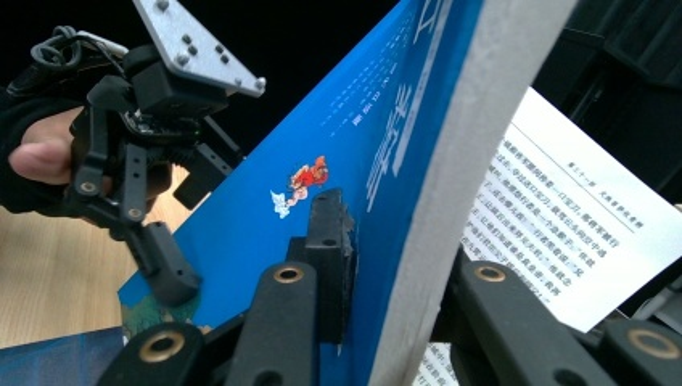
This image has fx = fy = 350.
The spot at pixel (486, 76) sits 4.7 cm from the camera.
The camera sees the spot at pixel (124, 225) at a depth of 17.5 cm.
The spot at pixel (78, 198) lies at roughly 16.8 cm from the camera.
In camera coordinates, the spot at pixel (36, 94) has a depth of 22.5 cm.
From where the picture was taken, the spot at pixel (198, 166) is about 23.3 cm away.
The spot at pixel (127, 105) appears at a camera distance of 19.0 cm.
